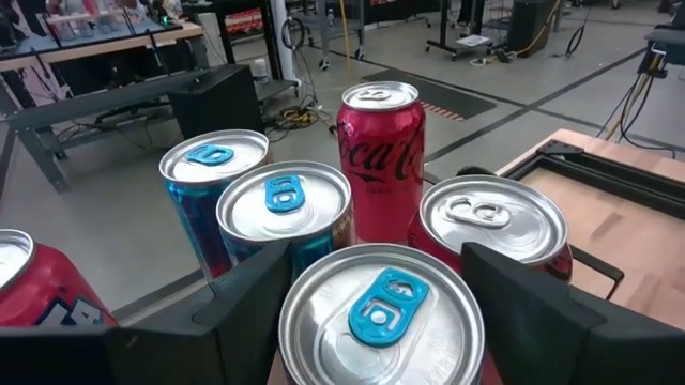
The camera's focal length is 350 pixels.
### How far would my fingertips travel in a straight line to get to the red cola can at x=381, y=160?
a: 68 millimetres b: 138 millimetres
b

